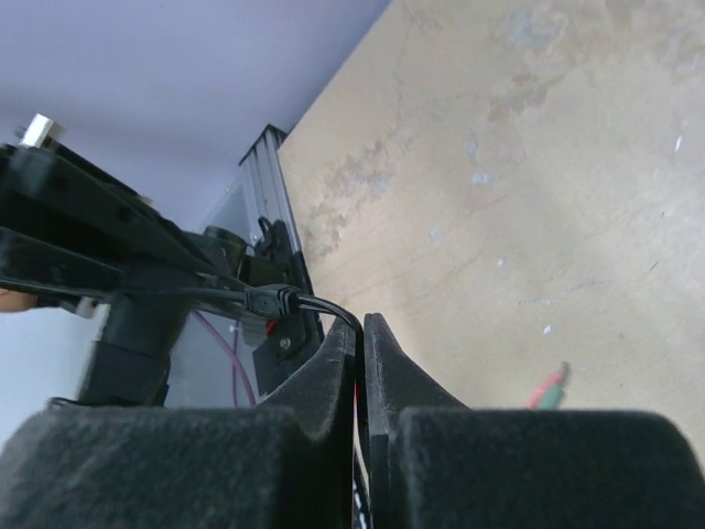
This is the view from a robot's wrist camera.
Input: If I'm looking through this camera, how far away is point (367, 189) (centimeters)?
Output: ~56.2 centimeters
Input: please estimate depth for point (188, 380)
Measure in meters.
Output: ~0.785 meters
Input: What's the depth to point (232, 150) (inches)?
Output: ~31.6 inches
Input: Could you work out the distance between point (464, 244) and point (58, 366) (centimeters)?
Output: ~261.4 centimeters
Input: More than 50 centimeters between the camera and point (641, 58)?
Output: no
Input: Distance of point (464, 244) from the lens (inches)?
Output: ~17.2 inches
